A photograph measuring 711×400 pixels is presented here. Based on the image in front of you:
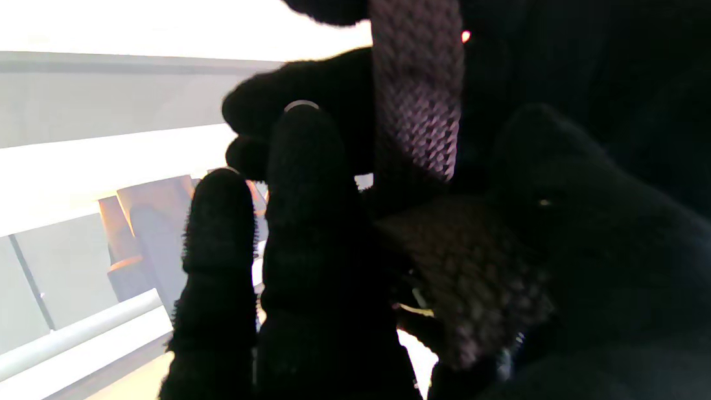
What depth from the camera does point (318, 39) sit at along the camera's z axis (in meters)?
0.460

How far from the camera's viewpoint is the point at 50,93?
0.321 meters

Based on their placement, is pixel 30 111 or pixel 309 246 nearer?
pixel 309 246

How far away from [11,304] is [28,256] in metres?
0.038

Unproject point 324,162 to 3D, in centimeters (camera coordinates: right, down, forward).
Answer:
(-0.7, -0.9, 8.4)

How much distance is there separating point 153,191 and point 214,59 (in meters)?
0.184

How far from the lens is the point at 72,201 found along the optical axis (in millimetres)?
316

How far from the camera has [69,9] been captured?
0.263m

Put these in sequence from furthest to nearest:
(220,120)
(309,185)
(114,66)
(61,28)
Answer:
(220,120) → (114,66) → (61,28) → (309,185)

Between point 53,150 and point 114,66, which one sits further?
point 114,66

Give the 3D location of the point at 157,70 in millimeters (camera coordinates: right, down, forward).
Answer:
(-219, -143, 397)

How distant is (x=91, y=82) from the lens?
0.347 metres

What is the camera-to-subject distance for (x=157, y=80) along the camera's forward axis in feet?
1.297

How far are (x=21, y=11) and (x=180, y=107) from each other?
0.539 ft

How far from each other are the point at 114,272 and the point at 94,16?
21.7 cm

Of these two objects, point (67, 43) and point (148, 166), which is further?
point (148, 166)

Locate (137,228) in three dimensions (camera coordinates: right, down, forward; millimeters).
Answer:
(-214, 28, 349)

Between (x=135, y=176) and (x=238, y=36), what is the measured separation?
18.4 centimetres

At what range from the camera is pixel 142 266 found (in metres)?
0.344

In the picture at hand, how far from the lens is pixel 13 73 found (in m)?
0.305

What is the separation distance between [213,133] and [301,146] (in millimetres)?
390

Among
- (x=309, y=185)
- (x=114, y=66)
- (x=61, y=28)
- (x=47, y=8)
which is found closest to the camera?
(x=309, y=185)

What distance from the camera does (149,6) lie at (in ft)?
0.949
